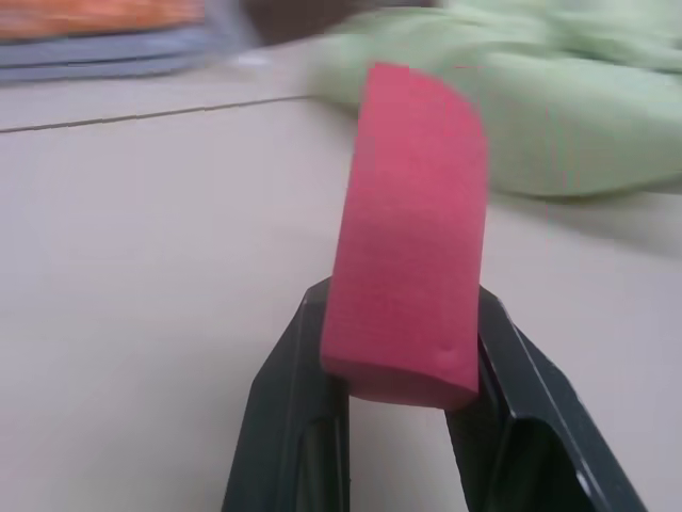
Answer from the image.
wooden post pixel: not in frame
